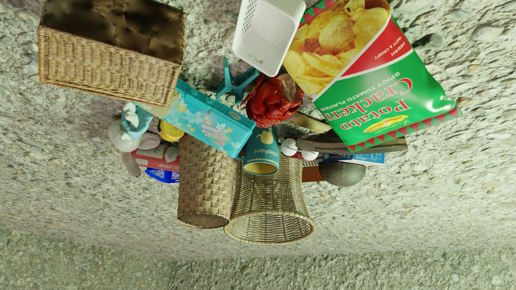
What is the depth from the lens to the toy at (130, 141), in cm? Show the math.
Opposite edges: (152, 115), (123, 163)
True size parallel to the image plane ≈ 12.6 cm
Size in the image = √((152 - 123)² + (163 - 115)²) = 56 px
Focal length ≈ 370 px
Distance = focal length × true size / size in the image = 370 × 12.6 / 56 = 83.2 cm
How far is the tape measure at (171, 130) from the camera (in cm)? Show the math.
Opposite edges: (157, 119), (184, 134)
True size parallel to the image plane ≈ 6.8 cm
Size in the image = √((184 - 157)² + (134 - 119)²) = 31 px
Distance = focal length × true size / size in the image = 370 × 6.8 / 31 = 81.2 cm
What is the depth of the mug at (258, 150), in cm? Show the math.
Opposite edges: (260, 127), (260, 175)
True size parallel to the image plane ≈ 11.1 cm
Size in the image = 175 - 127 = 48 px
Distance = focal length × true size / size in the image = 370 × 11.1 / 48 = 85.6 cm
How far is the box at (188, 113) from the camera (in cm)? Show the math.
Opposite edges: (136, 103), (234, 157)
True size parallel to the image plane ≈ 22.2 cm
Size in the image = √((234 - 136)² + (157 - 103)²) = 112 px
Distance = focal length × true size / size in the image = 370 × 22.2 / 112 = 73.3 cm
